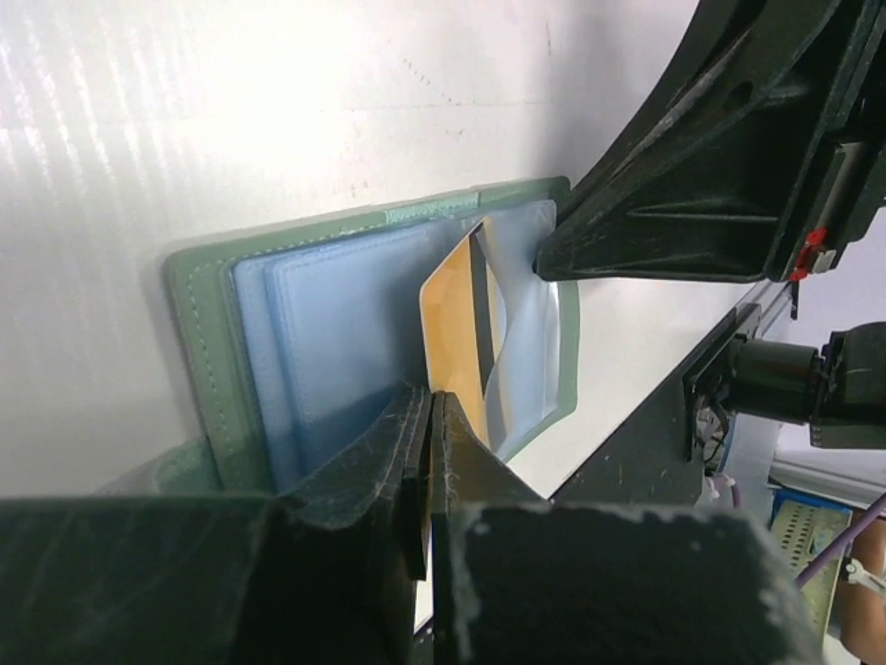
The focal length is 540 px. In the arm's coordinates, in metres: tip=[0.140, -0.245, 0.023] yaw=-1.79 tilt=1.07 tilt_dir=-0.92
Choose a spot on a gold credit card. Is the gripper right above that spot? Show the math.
Gold credit card: pixel (454, 326)
Going straight down, the gripper lands at: (396, 384)
Gap right in the image ≈ 0.018 m
Gap up in the image ≈ 0.016 m
Image right, in the arm's axes = (cos(yaw), sin(yaw)) = (cos(-1.79), sin(-1.79)) = (-0.217, -0.976)
Image up, in the arm's axes = (-sin(yaw), cos(yaw)) = (0.976, -0.217)
Move = gap right * image right + gap up * image up = 0.018 * (-0.217, -0.976) + 0.016 * (0.976, -0.217) = (0.012, -0.021) m
Target = tip + move = (0.140, -0.245) + (0.012, -0.021) = (0.152, -0.266) m
Distance to move = sqrt(0.012^2 + (-0.021)^2) = 0.024 m
Lined up (within 0.02 m)? 0.024 >= 0.02, so no
